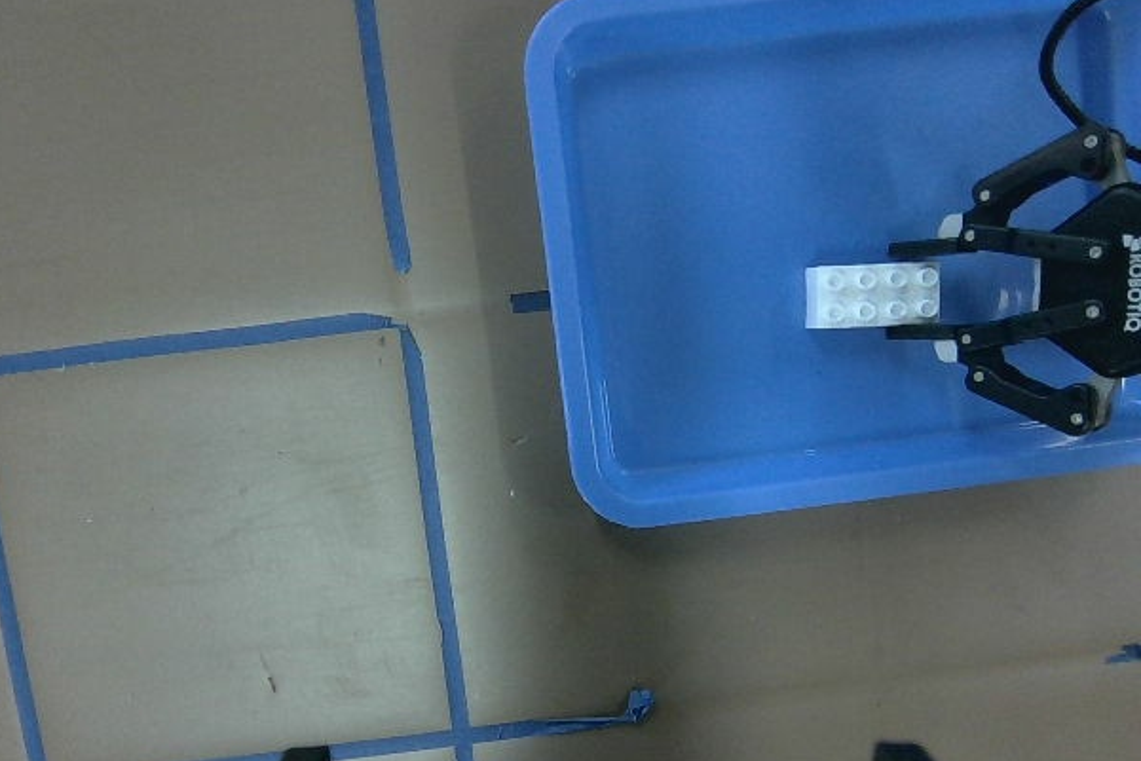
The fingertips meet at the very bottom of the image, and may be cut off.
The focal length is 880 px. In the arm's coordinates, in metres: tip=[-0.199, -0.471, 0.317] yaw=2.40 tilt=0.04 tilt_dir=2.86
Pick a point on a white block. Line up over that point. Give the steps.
White block: at (857, 293)
Where the gripper would land: (544, 486)
Error right in the image: about 0.163 m
Error up in the image: about 0.100 m
Image right, in the arm's axes = (cos(yaw), sin(yaw)) = (cos(2.40), sin(2.40)) = (-0.737, 0.675)
Image up, in the arm's axes = (-sin(yaw), cos(yaw)) = (-0.675, -0.737)
Move = error right * image right + error up * image up = 0.163 * (-0.737, 0.675) + 0.100 * (-0.675, -0.737) = (-0.188, 0.036) m
Goal = tip + move = (-0.199, -0.471) + (-0.188, 0.036) = (-0.387, -0.435) m
Distance to move = sqrt((-0.188)^2 + 0.036^2) = 0.191 m
Lined up already (within 0.02 m)? 0.191 >= 0.02, so no
